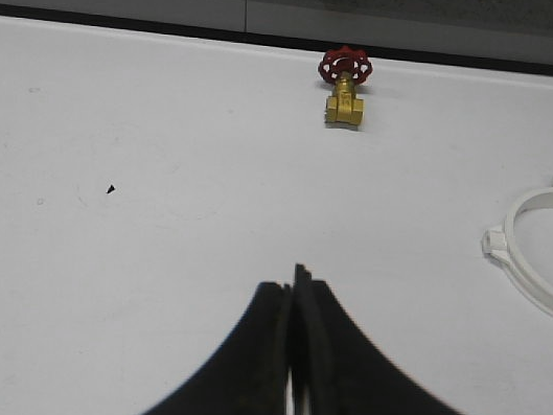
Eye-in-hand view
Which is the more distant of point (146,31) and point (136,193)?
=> Point (146,31)
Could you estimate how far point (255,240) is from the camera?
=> Roughly 391 millimeters
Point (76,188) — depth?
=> Roughly 411 millimeters
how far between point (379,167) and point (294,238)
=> Roughly 113 millimeters
